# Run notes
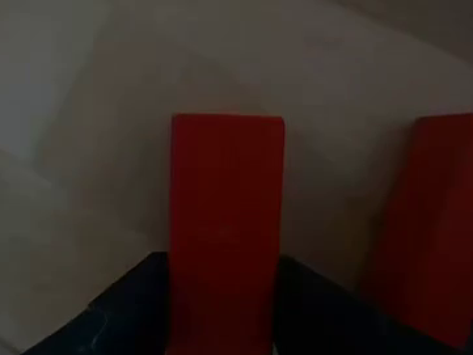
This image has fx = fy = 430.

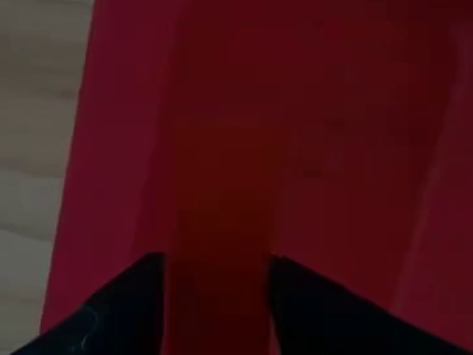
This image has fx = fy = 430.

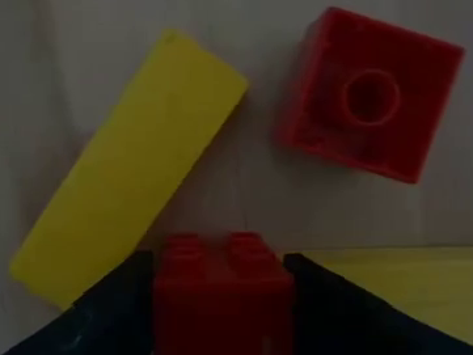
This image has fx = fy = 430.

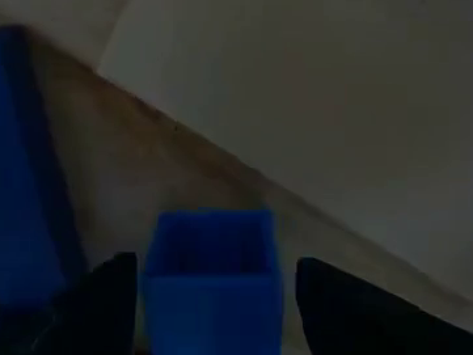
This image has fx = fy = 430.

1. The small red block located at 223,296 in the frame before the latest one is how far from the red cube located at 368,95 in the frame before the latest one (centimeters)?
roughly 5.3 cm
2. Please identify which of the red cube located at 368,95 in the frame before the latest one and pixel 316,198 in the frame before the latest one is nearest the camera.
the red cube located at 368,95 in the frame before the latest one
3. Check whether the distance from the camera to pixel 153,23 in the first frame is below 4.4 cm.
no
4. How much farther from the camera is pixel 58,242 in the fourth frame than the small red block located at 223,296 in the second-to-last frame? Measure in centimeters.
2.4 cm
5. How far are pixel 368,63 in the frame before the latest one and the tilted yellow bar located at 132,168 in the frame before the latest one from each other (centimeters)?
roughly 5.6 cm
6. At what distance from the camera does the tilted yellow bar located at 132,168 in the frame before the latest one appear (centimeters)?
roughly 9.7 cm
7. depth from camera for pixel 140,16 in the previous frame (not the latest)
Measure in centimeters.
roughly 10.8 cm
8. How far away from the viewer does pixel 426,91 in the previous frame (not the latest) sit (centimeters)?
roughly 9.4 cm
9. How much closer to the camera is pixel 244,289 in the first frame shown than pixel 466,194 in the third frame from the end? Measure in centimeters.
7.6 cm
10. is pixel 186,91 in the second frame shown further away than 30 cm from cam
no
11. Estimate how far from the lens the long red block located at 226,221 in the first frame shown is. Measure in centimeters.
roughly 9.0 cm
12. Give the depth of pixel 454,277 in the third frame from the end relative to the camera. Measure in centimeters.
roughly 17.1 cm
